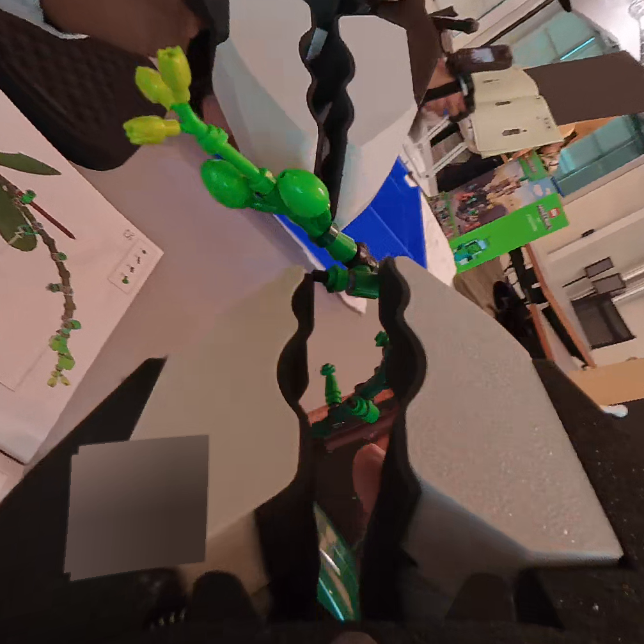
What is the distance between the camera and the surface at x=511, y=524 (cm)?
6.5 centimeters
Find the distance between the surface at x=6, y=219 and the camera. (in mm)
325 millimeters
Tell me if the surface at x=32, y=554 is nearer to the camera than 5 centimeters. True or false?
false
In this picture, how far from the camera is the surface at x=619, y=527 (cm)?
6.4 centimeters
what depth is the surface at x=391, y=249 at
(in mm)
596 millimeters
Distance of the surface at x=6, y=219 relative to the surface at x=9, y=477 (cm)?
15.5 centimeters
